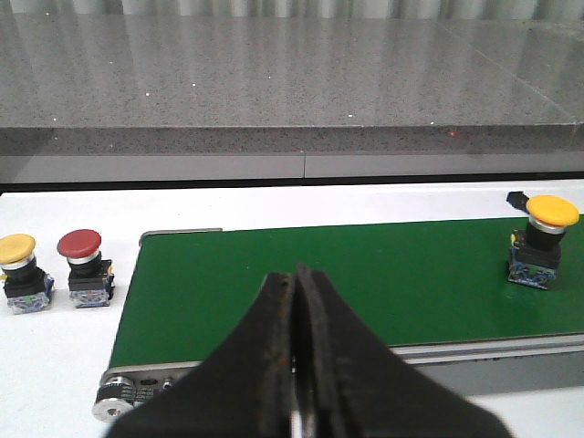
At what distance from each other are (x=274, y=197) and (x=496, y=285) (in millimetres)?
317

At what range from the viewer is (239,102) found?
65.1cm

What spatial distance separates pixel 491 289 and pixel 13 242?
1.421 ft

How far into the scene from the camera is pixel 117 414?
0.993 ft

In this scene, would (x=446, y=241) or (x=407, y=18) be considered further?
(x=407, y=18)

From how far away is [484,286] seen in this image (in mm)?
390

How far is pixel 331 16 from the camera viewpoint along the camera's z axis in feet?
3.66

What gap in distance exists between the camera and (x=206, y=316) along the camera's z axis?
0.36 m

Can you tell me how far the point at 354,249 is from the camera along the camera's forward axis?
0.43 metres

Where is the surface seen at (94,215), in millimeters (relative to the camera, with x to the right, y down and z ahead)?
(-255, 22, 579)

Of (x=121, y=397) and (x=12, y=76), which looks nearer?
(x=121, y=397)

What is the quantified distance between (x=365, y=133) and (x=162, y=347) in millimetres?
386

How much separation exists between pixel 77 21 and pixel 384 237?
926mm

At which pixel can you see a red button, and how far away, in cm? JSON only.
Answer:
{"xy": [83, 267], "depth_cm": 42.6}

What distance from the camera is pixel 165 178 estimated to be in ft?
2.08

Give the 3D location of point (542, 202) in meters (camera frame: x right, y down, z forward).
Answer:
(0.213, 0.003, 0.386)

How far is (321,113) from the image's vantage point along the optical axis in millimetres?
626
